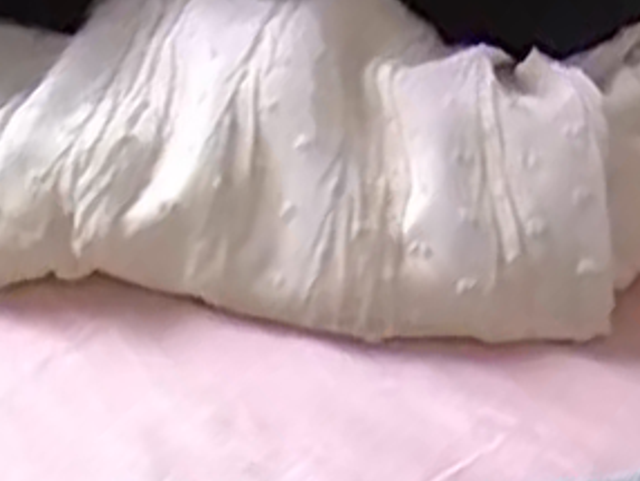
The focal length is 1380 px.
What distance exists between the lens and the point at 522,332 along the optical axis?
433 millimetres

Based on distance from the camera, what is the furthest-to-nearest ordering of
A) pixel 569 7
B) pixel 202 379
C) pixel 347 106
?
pixel 569 7 > pixel 347 106 > pixel 202 379

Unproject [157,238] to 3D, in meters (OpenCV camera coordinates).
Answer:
(-0.052, -0.001, 0.444)

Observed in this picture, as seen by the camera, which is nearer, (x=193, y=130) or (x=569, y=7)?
(x=193, y=130)

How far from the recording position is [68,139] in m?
0.469

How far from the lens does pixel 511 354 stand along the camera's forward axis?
0.431 metres

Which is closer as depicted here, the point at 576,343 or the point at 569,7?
the point at 576,343

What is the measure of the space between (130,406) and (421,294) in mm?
97

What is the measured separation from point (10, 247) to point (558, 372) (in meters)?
0.182

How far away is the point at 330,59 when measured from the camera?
492 millimetres

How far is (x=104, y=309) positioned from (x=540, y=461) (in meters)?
0.152

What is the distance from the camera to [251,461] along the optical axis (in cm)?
40.1

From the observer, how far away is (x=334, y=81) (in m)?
0.487

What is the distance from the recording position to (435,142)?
0.461 meters

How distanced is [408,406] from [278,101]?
4.60 inches

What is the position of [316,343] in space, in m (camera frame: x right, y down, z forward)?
(-0.001, 0.033, 0.435)

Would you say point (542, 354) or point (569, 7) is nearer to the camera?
point (542, 354)

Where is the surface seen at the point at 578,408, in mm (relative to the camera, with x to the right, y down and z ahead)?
(79, 51, 420)

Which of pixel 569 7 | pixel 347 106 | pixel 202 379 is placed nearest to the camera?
pixel 202 379

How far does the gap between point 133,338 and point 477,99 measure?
14.0 cm

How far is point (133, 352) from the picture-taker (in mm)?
438

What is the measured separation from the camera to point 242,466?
399 millimetres
